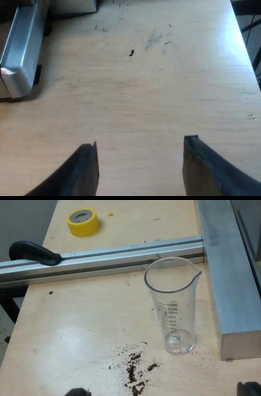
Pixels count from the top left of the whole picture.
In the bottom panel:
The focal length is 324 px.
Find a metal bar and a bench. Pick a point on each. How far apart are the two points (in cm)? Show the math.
Metal bar: at (233, 297), depth ≈ 38.4 cm
Bench: at (61, 350), depth ≈ 43.6 cm
Offset across the image ≈ 22.7 cm
Depth offset = 43.6 − 38.4 = 5.2 cm
Total distance = √(offset across the image² + depth offset²) = √(22.7² + 5.2²) = 23.3 cm
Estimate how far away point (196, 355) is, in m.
0.401
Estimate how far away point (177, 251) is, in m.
0.493
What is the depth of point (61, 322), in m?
0.470
